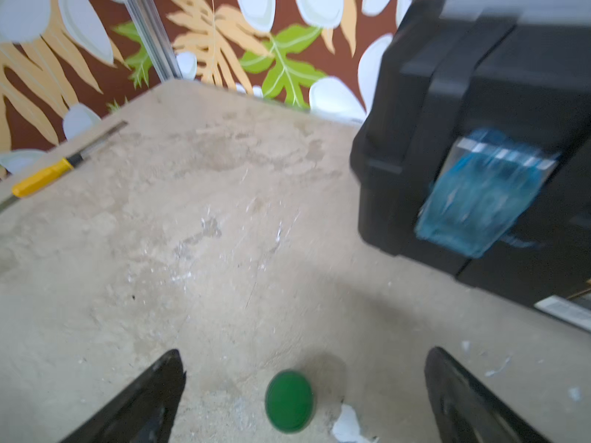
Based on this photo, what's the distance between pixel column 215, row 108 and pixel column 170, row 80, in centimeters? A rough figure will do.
I get 18 centimeters.
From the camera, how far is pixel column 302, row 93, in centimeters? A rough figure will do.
Looks like 46 centimeters.
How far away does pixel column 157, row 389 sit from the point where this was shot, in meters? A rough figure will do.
Estimated at 0.08 meters.
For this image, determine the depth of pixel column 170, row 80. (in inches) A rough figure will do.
That's 22 inches.
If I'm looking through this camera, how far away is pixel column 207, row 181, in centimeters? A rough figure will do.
It's about 34 centimeters away.
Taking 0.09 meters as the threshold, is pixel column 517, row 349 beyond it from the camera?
Yes
